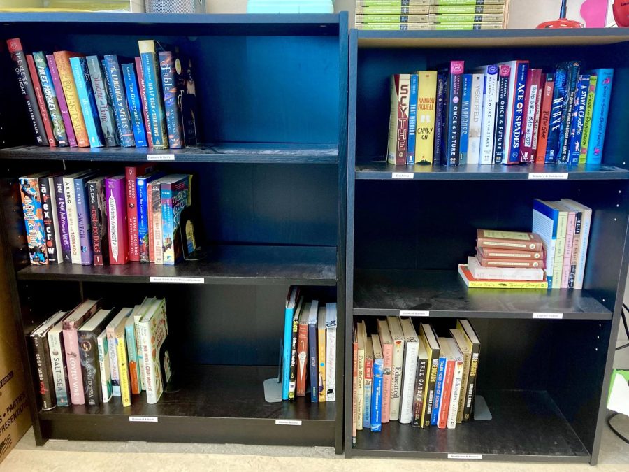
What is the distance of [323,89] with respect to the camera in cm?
178

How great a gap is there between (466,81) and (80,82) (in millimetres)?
1186

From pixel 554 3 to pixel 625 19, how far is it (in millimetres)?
311

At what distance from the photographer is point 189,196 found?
5.93 ft

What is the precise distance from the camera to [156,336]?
1.81 m

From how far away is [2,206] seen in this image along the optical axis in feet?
5.23

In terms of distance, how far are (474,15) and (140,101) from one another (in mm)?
1039

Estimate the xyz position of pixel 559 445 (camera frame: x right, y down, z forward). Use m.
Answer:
(0.82, 0.70, 1.73)

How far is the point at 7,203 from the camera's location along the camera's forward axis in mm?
1619

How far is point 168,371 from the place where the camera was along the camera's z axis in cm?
193

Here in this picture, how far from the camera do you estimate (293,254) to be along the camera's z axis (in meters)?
1.84

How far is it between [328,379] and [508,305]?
643mm

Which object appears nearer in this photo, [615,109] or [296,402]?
[615,109]

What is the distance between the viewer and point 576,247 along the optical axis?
1.67 metres

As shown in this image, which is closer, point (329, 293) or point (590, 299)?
point (590, 299)

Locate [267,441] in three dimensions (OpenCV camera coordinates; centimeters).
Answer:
(-16, 71, 179)

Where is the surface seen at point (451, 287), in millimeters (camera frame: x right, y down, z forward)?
(465, 174, 1756)

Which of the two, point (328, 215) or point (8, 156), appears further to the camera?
point (328, 215)

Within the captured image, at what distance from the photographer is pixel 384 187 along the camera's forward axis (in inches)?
73.0

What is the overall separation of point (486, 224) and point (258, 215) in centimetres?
83

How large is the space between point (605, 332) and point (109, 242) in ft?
5.27
